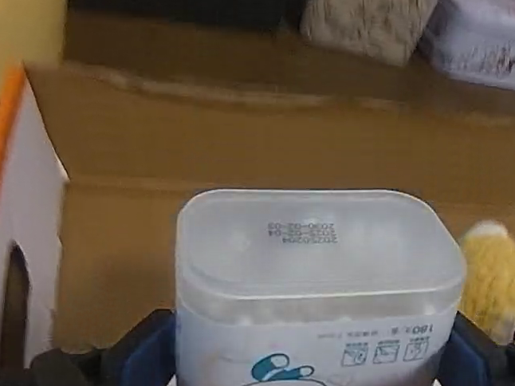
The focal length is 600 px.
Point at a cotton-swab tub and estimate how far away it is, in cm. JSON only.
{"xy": [317, 325], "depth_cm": 11.0}
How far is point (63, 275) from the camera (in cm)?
24.3
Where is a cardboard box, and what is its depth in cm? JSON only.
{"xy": [6, 150], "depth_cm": 19.9}
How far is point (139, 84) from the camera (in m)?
0.256
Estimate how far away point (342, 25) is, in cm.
46.8
